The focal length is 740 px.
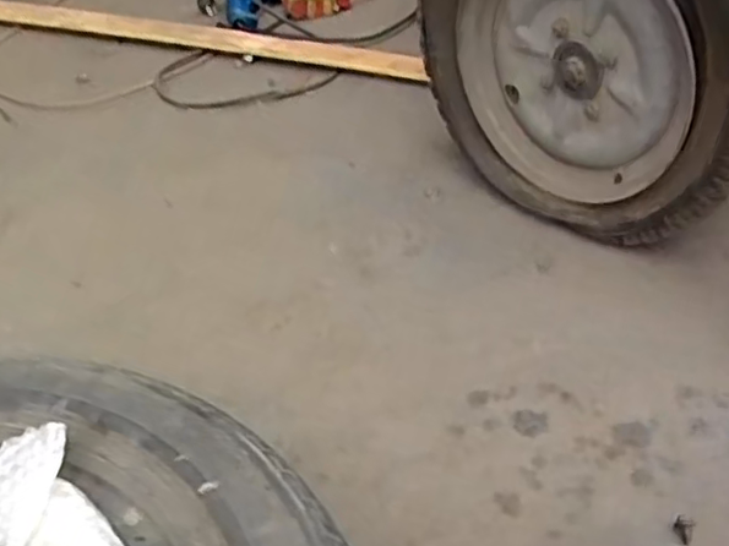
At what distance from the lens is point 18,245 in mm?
1033

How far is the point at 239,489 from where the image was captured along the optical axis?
46.1 centimetres

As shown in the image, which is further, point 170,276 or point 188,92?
point 188,92

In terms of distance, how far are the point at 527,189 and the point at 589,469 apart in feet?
1.451

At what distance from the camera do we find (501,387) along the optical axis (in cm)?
79.4

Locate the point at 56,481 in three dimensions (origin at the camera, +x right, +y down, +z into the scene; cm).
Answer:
(-18.8, 13.4, 48.5)

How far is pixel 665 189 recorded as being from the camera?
841mm

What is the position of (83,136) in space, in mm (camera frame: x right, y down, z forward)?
(-406, -194, 1215)

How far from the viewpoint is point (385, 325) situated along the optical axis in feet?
2.852

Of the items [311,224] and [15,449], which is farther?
[311,224]

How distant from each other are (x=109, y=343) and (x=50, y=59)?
701 mm

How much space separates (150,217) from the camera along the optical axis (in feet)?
3.506

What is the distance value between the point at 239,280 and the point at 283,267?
5.6 cm

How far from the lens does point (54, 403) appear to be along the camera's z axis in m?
0.532

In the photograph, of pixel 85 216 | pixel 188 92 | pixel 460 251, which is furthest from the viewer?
pixel 188 92

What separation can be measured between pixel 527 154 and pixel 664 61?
25.0 cm

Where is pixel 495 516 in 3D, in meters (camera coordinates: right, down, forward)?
(0.127, 0.233, 0.670)

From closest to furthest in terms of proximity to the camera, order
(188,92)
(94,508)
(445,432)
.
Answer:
(94,508)
(445,432)
(188,92)

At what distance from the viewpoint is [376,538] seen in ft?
2.191

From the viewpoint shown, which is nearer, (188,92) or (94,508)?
(94,508)

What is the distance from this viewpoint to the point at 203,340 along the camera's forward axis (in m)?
0.880

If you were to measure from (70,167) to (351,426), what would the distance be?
24.82 inches

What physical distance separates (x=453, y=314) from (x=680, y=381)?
274 millimetres
